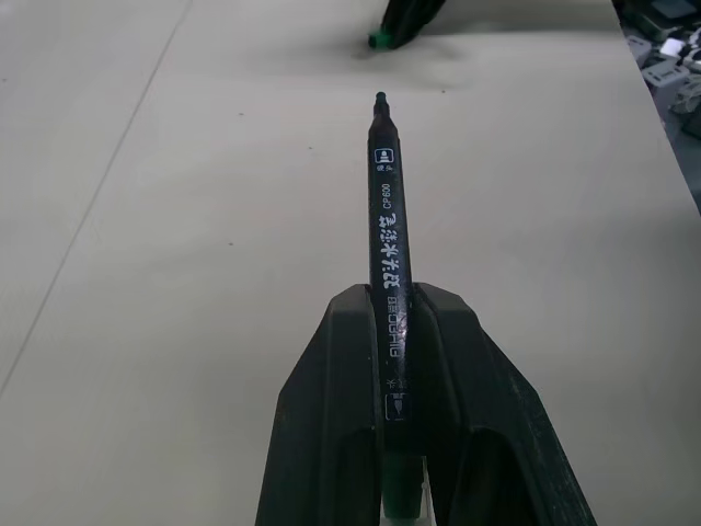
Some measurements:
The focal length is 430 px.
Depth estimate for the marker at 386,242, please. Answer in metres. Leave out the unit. 0.096
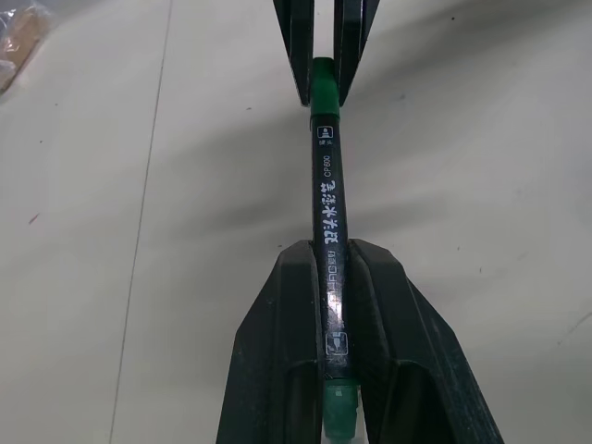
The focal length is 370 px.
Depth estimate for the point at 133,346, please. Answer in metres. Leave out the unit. 0.217
